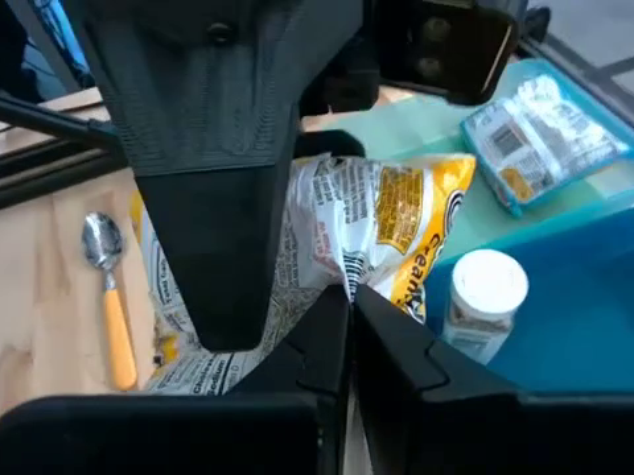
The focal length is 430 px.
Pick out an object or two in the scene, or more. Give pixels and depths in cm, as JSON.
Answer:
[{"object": "crinkly yellow-and-white food bag", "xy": [373, 227], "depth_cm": 9.9}, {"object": "blue tray", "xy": [581, 290], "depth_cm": 37.2}]

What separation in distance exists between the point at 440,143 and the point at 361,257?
42.7cm

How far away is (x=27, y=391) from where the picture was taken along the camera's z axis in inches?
14.52

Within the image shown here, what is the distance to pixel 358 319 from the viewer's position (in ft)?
0.299

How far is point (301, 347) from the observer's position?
7.3cm

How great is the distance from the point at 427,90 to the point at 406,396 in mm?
130

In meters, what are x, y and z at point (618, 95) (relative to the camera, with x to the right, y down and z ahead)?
(1.218, -0.573, 1.721)

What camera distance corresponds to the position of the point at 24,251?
1.508 feet

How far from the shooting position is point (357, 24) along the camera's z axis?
0.093 meters

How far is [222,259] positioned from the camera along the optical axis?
0.084 meters

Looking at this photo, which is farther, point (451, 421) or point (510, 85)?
point (510, 85)

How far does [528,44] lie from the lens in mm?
549

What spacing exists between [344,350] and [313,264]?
0.025 meters

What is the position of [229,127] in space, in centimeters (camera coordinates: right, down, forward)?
(-1.7, -2.1, 8.3)

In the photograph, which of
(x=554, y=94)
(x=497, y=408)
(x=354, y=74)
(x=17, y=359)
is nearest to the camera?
(x=497, y=408)

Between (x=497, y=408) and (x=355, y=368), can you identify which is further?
(x=355, y=368)

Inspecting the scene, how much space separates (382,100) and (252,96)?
1.608 ft

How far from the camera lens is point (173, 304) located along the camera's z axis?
111 millimetres
